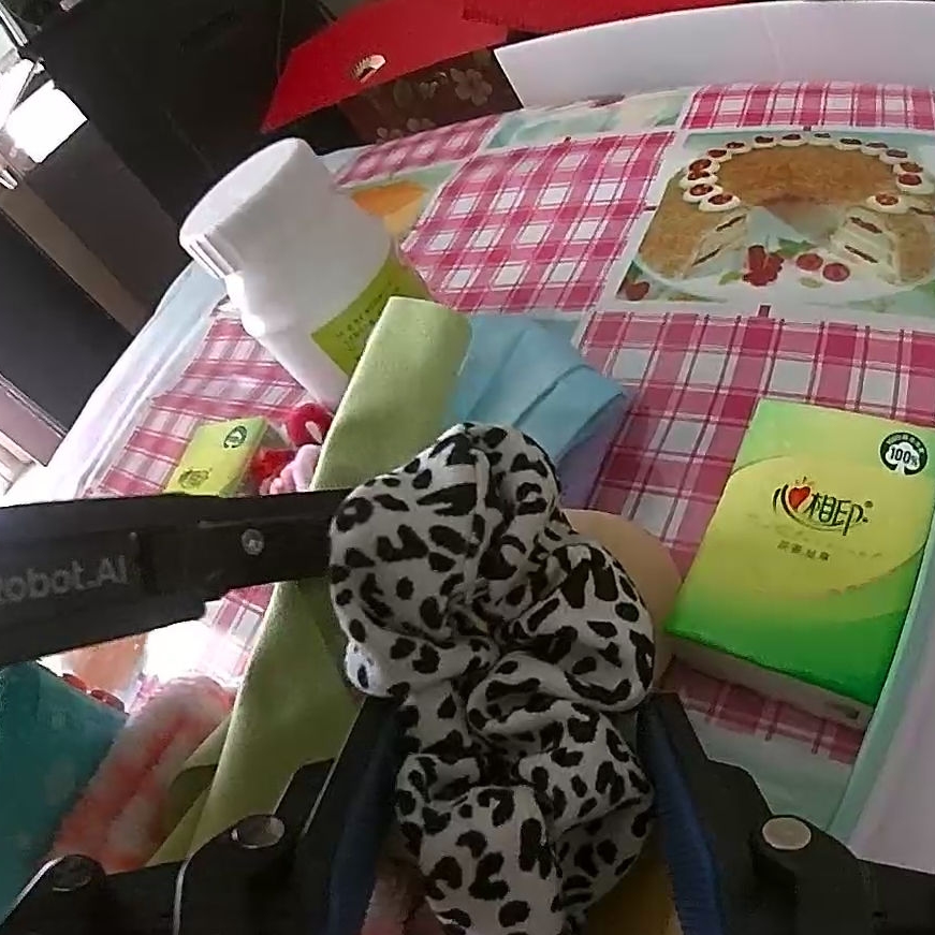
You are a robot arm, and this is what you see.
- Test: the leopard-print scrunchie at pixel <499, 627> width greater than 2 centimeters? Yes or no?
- yes
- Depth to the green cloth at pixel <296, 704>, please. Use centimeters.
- Roughly 12.9 centimeters from the viewpoint.
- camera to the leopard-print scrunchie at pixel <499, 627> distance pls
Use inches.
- Roughly 4.6 inches.
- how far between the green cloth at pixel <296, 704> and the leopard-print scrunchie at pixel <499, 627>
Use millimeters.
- They're about 49 millimeters apart.
